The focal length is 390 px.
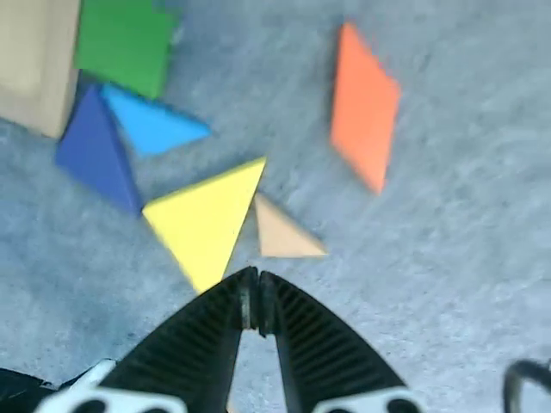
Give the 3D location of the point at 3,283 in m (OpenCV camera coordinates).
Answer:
(-0.172, 0.047, 0.238)

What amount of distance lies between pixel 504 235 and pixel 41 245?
25.1 cm

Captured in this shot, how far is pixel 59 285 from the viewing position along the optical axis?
23.5 centimetres

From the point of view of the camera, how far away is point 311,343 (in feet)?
0.309

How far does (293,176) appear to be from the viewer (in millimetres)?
191

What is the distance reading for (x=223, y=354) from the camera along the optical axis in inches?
3.61

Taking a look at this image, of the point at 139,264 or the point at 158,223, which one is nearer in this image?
the point at 158,223

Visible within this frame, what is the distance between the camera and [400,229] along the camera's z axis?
200mm

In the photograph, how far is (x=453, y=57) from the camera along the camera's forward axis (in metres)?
0.162

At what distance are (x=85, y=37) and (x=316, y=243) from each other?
0.453 feet

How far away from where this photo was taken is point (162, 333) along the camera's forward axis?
91 millimetres

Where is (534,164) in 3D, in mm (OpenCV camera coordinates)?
(115, -19, 179)

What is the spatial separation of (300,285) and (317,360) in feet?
0.434

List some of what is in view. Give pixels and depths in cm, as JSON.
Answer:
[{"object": "dark blue triangle", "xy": [93, 151], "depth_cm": 18.3}, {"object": "small tan triangle", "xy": [280, 235], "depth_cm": 19.5}, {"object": "orange parallelogram", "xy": [366, 105], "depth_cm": 16.4}, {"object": "light blue triangle", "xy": [151, 125], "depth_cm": 17.6}, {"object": "yellow triangle", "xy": [207, 219], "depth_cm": 19.6}, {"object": "green square", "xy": [125, 44], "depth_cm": 15.9}]

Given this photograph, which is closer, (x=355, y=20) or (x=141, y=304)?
(x=355, y=20)

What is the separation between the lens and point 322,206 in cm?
19.7

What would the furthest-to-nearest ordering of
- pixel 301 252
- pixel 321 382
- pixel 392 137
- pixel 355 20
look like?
pixel 301 252
pixel 392 137
pixel 355 20
pixel 321 382

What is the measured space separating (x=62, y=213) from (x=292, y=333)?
0.554 ft
